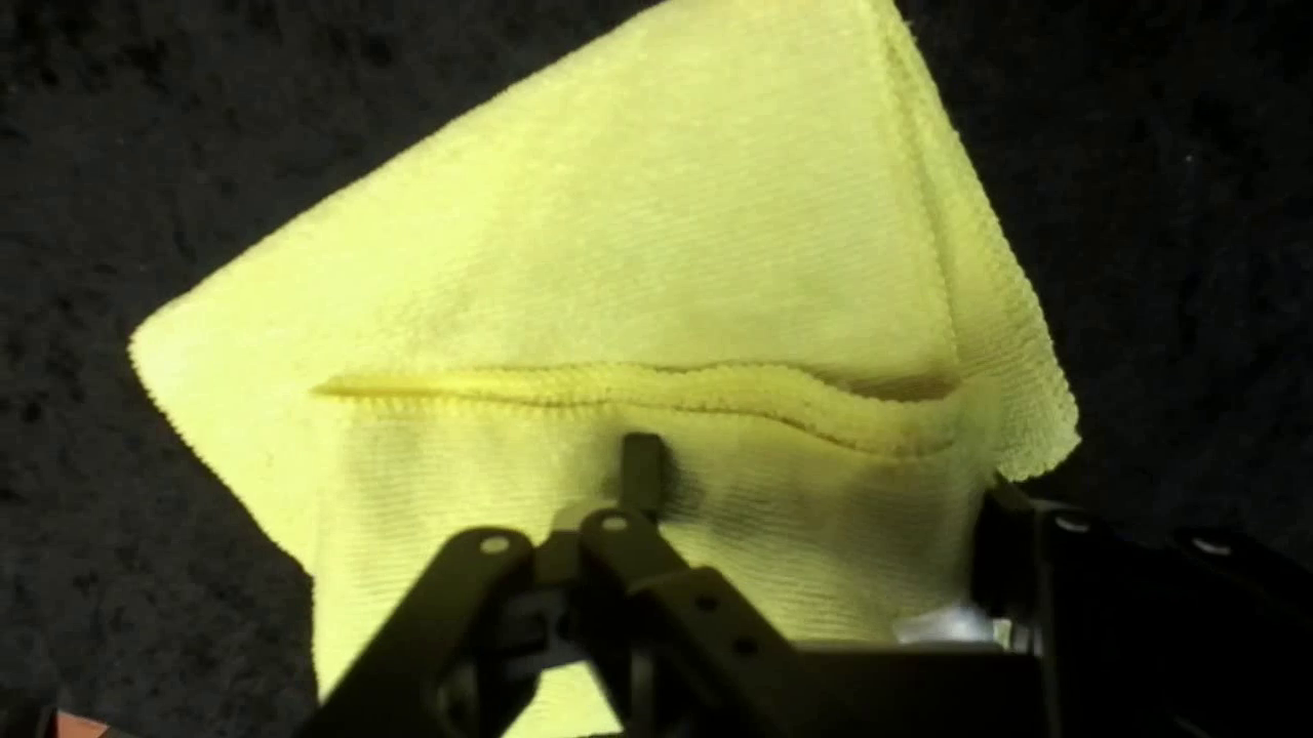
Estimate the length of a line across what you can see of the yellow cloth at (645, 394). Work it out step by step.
Physical size ≈ 15.7 cm
Edges: (314, 585), (986, 198)
Size in the image = sqrt((986 - 314)^2 + (585 - 198)^2) = 775 px
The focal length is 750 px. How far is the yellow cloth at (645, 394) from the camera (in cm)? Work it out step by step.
Depth = focal length * physical size / size in the image = 750 * 15.7 / 775 = 15.2 cm
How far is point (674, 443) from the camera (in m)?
0.14
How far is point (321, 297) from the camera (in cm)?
15.0
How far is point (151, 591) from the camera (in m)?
0.21
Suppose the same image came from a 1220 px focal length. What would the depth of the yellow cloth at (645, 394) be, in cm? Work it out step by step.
Depth = focal length * physical size / size in the image = 1220 * 15.7 / 775 = 24.7 cm
